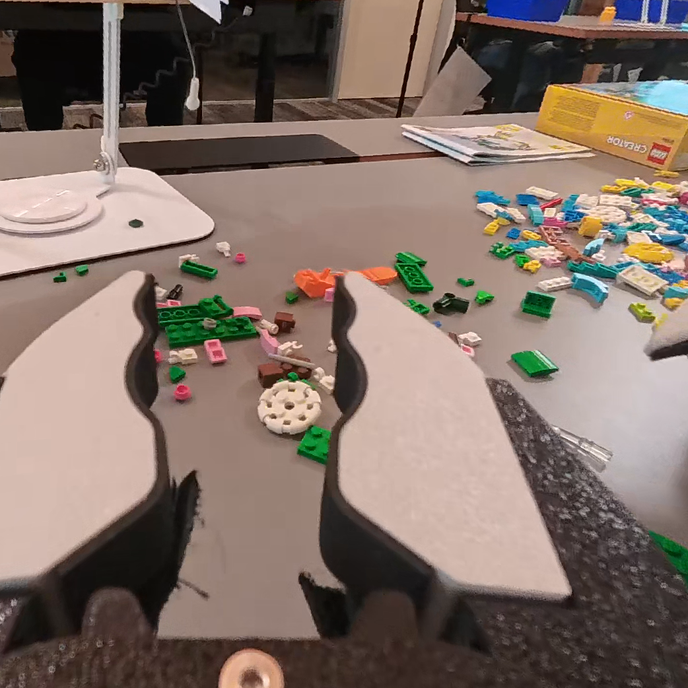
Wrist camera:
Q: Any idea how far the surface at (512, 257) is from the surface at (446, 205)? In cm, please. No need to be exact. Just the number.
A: 10
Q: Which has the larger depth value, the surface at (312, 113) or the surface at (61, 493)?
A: surface at (312, 113)
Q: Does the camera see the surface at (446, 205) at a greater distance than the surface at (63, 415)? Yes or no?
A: yes
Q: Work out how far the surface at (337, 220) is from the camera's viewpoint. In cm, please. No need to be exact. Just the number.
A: 44
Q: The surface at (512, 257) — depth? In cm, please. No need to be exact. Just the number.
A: 42
